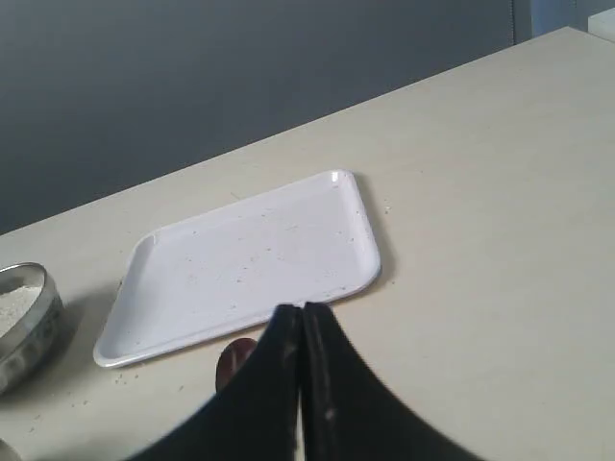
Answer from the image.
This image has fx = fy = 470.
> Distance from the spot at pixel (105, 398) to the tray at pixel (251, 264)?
15.9 cm
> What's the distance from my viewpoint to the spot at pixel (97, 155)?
82.8 cm
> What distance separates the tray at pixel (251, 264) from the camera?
44.3 cm
